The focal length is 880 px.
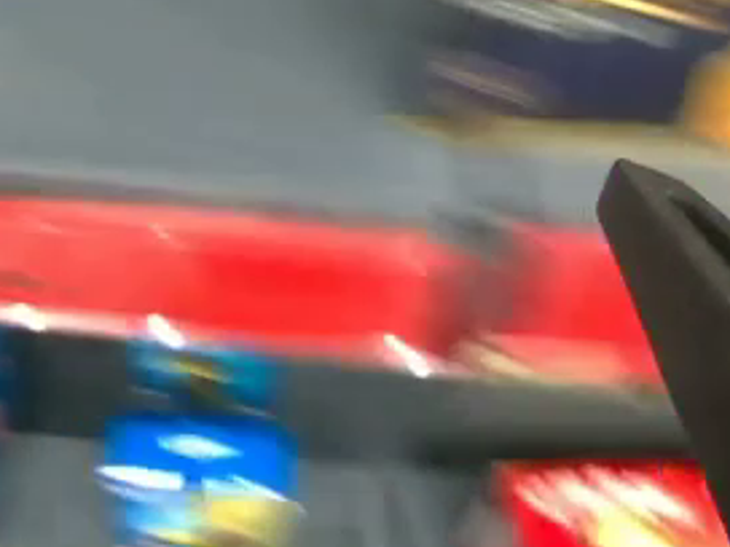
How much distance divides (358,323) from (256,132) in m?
0.09

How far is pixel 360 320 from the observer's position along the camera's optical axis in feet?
0.74

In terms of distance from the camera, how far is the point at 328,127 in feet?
0.95

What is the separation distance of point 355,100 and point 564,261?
10.5 cm

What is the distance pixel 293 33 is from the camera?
308 millimetres

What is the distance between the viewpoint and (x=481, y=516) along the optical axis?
581mm

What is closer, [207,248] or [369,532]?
[207,248]

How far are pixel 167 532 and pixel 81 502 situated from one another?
73 millimetres

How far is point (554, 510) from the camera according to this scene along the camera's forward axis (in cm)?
50.3

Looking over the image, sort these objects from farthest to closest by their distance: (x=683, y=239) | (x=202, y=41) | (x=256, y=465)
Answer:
(x=256, y=465) → (x=202, y=41) → (x=683, y=239)

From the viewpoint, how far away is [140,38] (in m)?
0.29

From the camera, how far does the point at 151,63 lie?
0.946 ft

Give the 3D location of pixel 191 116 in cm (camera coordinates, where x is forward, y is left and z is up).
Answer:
(28.0, 5.7, 5.2)

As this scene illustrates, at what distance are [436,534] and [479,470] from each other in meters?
0.05

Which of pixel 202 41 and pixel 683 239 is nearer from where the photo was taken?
pixel 683 239

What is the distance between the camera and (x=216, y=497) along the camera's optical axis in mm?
447

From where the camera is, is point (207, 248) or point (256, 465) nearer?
point (207, 248)

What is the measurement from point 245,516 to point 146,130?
0.26 metres

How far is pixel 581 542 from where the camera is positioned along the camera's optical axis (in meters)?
0.49

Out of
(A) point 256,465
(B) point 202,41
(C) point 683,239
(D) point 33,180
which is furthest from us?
(A) point 256,465

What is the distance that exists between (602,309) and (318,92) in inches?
4.77

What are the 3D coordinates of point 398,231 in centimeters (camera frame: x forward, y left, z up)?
(21.9, -0.7, 1.0)

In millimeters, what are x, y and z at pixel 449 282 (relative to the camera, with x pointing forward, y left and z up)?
(223, -20, -2)
